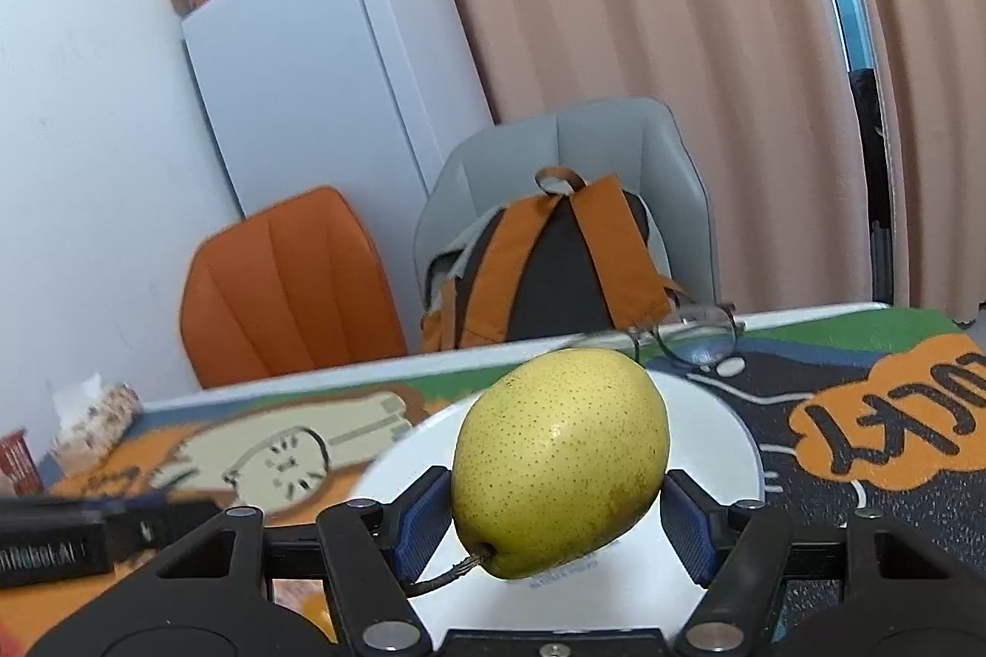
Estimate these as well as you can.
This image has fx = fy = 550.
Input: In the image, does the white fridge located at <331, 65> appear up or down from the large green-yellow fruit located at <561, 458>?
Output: Up.
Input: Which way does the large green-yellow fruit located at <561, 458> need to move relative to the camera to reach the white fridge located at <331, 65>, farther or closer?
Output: Farther.
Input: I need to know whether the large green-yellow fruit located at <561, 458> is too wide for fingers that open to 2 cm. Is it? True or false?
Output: True.
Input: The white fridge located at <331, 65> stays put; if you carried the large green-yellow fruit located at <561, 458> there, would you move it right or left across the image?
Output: Left.
